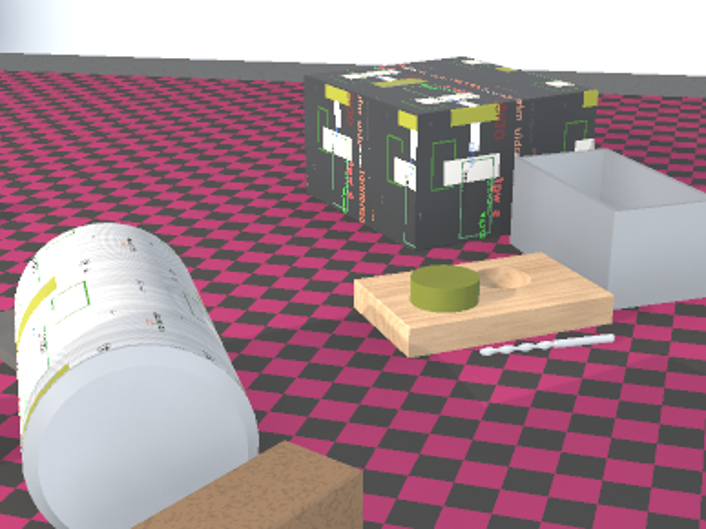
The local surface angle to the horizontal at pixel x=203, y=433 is 90 degrees.
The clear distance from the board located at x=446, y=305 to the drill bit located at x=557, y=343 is 0.3in.
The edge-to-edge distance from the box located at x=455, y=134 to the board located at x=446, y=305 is 2.2in.
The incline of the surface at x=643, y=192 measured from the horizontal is 90 degrees.
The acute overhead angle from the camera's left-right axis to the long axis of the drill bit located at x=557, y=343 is 14 degrees.
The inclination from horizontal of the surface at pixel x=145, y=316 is 11 degrees.
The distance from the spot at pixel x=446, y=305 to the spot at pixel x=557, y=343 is 1.8in.
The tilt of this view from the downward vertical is 70 degrees.
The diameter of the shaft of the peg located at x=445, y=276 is 1.1in.
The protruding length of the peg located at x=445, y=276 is 0.4in.
